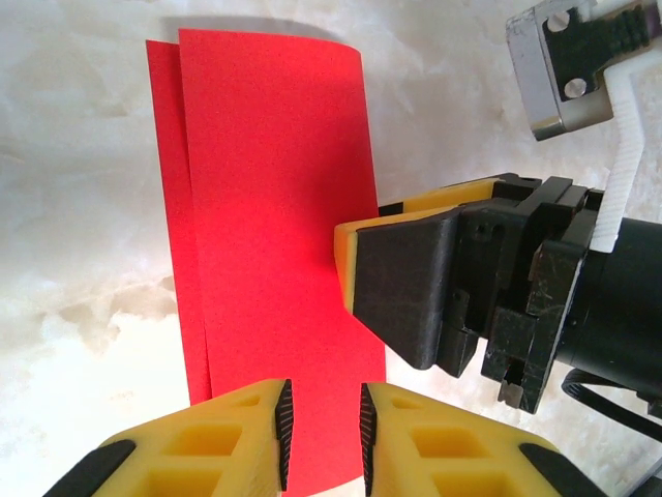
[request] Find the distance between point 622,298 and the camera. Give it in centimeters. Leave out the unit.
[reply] 12.2
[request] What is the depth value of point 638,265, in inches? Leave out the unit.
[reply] 4.8
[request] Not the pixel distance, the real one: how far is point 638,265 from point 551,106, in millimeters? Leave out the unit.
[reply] 55
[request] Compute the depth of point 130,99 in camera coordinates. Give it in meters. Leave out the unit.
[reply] 0.155
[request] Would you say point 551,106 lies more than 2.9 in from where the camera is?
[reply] yes
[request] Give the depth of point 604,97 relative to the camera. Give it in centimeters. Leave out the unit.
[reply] 11.4
